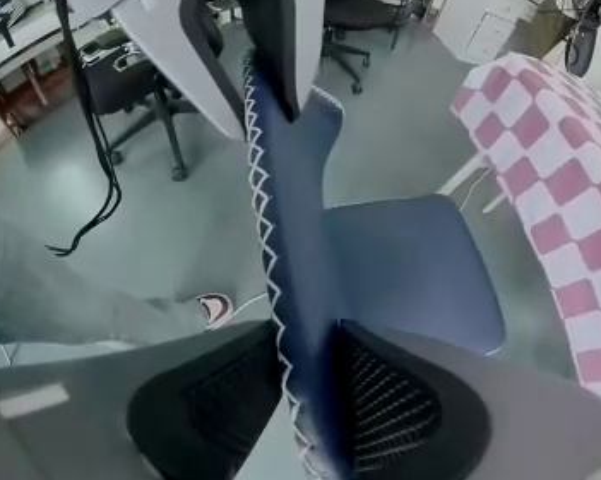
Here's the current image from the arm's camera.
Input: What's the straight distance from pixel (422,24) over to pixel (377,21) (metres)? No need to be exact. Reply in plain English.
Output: From pixel (422,24) to pixel (377,21) it is 1.81 metres.
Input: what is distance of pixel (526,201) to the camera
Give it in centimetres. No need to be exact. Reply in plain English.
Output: Along the camera's viewing axis, pixel (526,201) is 43 centimetres out.
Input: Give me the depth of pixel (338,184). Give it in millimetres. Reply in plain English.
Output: Seen from the camera, pixel (338,184) lies at a depth of 1111 millimetres.
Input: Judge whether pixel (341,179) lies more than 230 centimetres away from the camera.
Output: No.
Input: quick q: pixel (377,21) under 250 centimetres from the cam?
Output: Yes.
